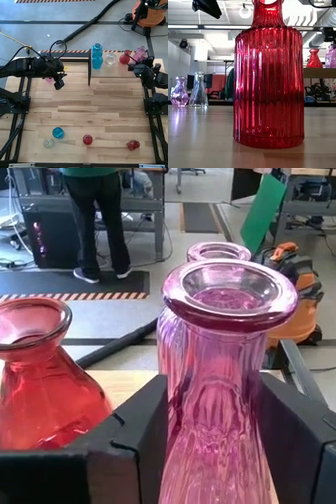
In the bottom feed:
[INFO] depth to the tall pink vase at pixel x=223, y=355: 9 cm
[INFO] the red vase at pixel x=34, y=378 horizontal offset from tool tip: left: 8 cm
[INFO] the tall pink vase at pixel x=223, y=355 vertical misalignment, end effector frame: up: 2 cm
